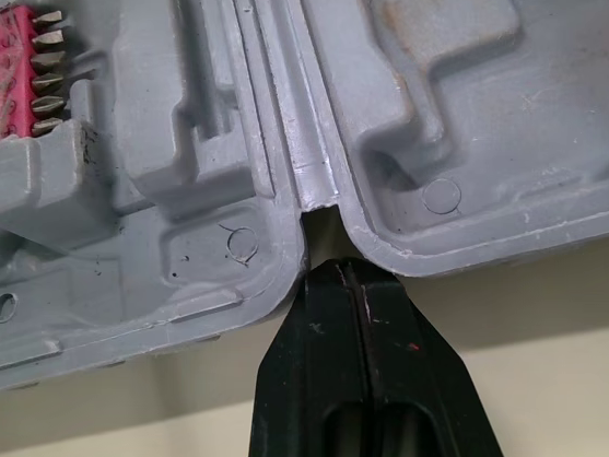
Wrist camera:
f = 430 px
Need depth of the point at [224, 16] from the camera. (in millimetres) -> The depth of the point at [224, 16] is 101 millimetres.
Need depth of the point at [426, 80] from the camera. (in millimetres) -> The depth of the point at [426, 80] is 98 millimetres.
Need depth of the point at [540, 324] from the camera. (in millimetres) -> The depth of the point at [540, 324] is 84 millimetres.
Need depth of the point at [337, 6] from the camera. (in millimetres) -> The depth of the point at [337, 6] is 95 millimetres.
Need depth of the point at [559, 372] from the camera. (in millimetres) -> The depth of the point at [559, 372] is 84 millimetres.
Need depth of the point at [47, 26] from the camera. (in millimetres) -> The depth of the point at [47, 26] is 130 millimetres.
